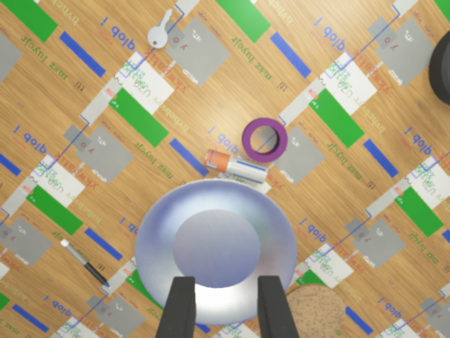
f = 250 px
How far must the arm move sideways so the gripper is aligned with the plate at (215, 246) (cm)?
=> 1.2 cm to the left.
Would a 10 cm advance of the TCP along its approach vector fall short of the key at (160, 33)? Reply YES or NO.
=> YES.
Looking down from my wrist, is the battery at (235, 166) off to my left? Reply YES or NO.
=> NO.
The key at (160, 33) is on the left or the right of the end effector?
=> Left.
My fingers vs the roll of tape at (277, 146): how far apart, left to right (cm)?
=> 5.7 cm to the right.
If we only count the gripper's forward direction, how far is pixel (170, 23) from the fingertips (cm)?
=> 20.9 cm.
